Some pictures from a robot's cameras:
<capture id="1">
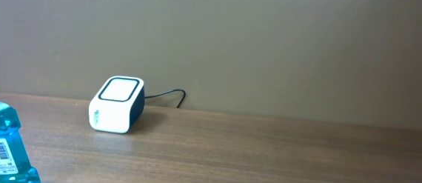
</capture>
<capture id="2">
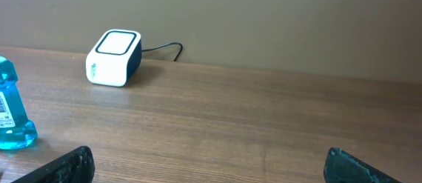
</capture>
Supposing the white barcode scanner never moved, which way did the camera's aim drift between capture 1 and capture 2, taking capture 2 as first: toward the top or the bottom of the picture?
the top

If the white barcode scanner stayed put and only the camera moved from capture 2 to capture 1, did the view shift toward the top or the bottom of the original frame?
the top

